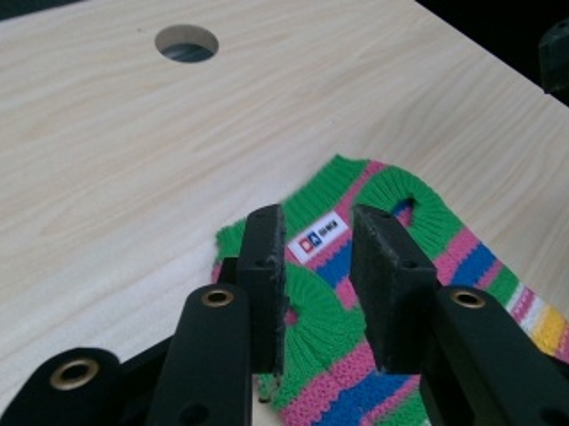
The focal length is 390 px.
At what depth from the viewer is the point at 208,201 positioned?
234 millimetres

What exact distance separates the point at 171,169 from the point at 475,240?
196 mm

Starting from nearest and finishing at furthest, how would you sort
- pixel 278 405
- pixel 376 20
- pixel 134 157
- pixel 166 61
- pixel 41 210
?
pixel 278 405
pixel 41 210
pixel 134 157
pixel 166 61
pixel 376 20

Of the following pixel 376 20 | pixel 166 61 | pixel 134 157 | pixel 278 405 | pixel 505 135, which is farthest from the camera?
pixel 376 20

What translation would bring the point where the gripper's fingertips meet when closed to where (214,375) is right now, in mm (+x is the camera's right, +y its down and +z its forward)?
(-20, 17, -56)

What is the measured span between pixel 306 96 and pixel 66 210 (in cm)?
18.4

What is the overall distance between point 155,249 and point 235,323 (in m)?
0.157

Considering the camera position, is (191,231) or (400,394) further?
(191,231)

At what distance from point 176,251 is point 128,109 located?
0.113 m

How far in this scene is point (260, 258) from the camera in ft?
0.259

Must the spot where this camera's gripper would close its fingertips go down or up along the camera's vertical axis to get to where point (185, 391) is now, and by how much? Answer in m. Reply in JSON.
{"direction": "down", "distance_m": 0.018}

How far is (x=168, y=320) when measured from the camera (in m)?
0.194

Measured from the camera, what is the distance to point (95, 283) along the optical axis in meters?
0.198

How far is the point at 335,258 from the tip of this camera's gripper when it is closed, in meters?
0.111

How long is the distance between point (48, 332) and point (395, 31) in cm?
36.8

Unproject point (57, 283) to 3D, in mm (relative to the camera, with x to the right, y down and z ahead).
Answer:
(-115, 36, 195)

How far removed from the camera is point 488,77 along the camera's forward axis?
1.159 feet

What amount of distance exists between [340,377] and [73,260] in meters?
0.149

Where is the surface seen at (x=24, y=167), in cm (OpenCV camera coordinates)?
(-15.3, -2.7, 22.5)

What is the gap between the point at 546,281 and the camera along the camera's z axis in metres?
0.246

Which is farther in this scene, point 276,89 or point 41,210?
point 276,89

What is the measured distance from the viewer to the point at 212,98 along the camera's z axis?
0.279 metres

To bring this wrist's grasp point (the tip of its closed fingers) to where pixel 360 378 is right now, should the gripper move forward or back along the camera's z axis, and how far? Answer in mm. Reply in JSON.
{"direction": "forward", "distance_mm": 74}

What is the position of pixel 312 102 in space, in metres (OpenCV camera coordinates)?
(0.021, -0.085, 0.295)

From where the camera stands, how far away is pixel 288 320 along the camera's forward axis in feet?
0.643

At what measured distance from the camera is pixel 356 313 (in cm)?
20.5

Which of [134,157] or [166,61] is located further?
[166,61]
